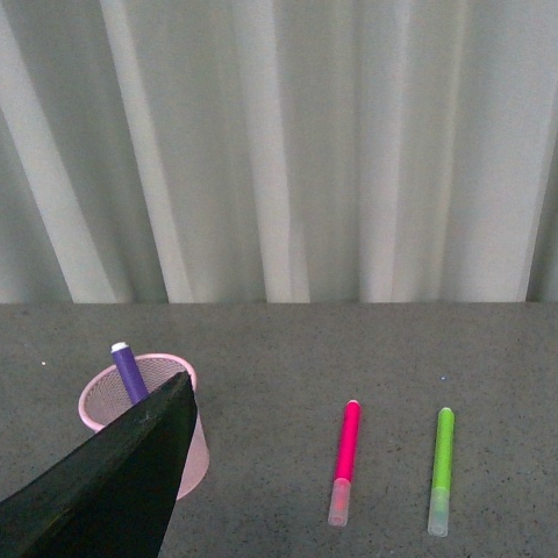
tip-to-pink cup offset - 205mm to the left / 206mm down / 206mm forward.
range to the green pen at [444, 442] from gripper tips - 363mm.
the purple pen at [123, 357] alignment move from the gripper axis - 175mm to the left / 157mm down.
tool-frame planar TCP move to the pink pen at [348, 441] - 1mm to the left / 274mm down.
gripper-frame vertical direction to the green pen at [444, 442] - Down.
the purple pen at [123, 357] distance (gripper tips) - 311mm.
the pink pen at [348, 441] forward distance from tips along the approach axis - 225mm.
